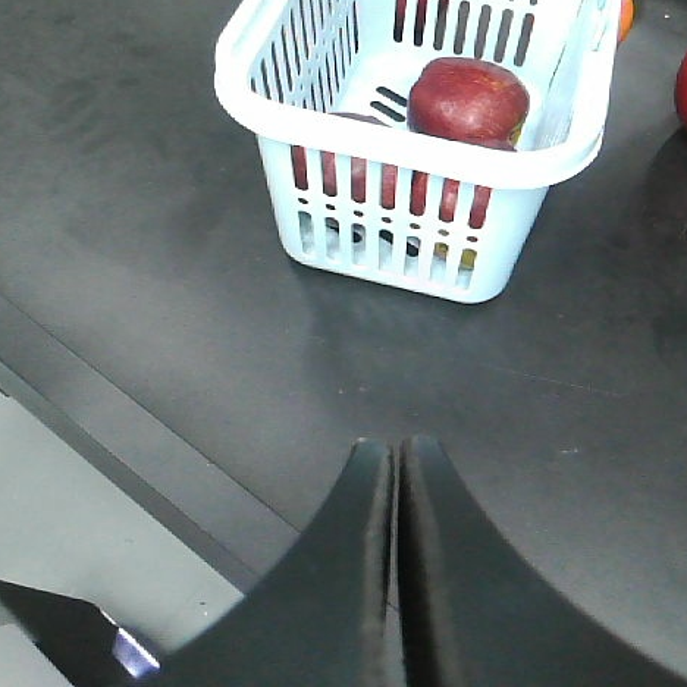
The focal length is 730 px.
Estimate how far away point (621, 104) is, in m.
0.600
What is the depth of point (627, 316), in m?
0.476
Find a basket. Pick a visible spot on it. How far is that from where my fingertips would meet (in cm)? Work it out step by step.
Where the fingertips would meet: at (394, 492), depth ≈ 12.0 cm
Basket: at (392, 206), depth ≈ 41.4 cm
Ahead = object depth − fingertip depth = 41.4 − 12.0 = 29.4 cm
Right of the fingertips ≈ -0.1 cm
Down from the fingertips ≈ -9.0 cm
Straight-line distance = √(ahead² + right² + down²) = √(29.4² + (-0.1)² + (-9.0)²) = 30.7 cm
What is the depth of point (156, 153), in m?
0.537
